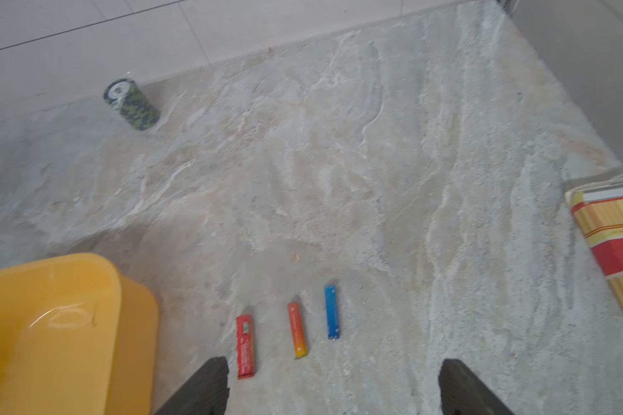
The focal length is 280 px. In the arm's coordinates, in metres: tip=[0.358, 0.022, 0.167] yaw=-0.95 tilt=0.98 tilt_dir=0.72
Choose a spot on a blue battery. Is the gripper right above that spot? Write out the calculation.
Blue battery: pixel (332, 311)
Spot straight below the gripper: (359, 375)
Error right in the image: about -0.021 m
Error up in the image: about 0.046 m
Image right, in the arm's axes = (cos(yaw), sin(yaw)) = (cos(-0.95), sin(-0.95)) = (0.582, -0.813)
Image up, in the arm's axes = (-sin(yaw), cos(yaw)) = (0.813, 0.582)
Move = error right * image right + error up * image up = -0.021 * (0.582, -0.813) + 0.046 * (0.813, 0.582) = (0.025, 0.044) m
New position = tip + move = (0.358, 0.022) + (0.025, 0.044) = (0.383, 0.066) m
Length of the move = sqrt(0.025^2 + 0.044^2) = 0.051 m
Lined up (within 0.02 m)? 0.051 >= 0.02, so no
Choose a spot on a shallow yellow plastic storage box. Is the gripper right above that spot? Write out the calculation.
Shallow yellow plastic storage box: pixel (53, 323)
Spot straight below the gripper: (359, 375)
Error right in the image: about -0.306 m
Error up in the image: about 0.039 m
Image right, in the arm's axes = (cos(yaw), sin(yaw)) = (cos(-0.95), sin(-0.95)) = (0.582, -0.813)
Image up, in the arm's axes = (-sin(yaw), cos(yaw)) = (0.813, 0.582)
Move = error right * image right + error up * image up = -0.306 * (0.582, -0.813) + 0.039 * (0.813, 0.582) = (-0.146, 0.271) m
New position = tip + move = (0.358, 0.022) + (-0.146, 0.271) = (0.212, 0.293) m
Length of the move = sqrt((-0.146)^2 + 0.271^2) = 0.308 m
Lined up (within 0.02 m)? 0.308 >= 0.02, so no
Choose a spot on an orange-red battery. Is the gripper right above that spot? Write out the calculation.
Orange-red battery: pixel (296, 323)
Spot straight below the gripper: (359, 375)
Error right in the image: about -0.053 m
Error up in the image: about 0.037 m
Image right, in the arm's axes = (cos(yaw), sin(yaw)) = (cos(-0.95), sin(-0.95)) = (0.582, -0.813)
Image up, in the arm's axes = (-sin(yaw), cos(yaw)) = (0.813, 0.582)
Move = error right * image right + error up * image up = -0.053 * (0.582, -0.813) + 0.037 * (0.813, 0.582) = (-0.001, 0.065) m
New position = tip + move = (0.358, 0.022) + (-0.001, 0.065) = (0.357, 0.087) m
Length of the move = sqrt((-0.001)^2 + 0.065^2) = 0.065 m
Lined up (within 0.02 m)? 0.065 >= 0.02, so no
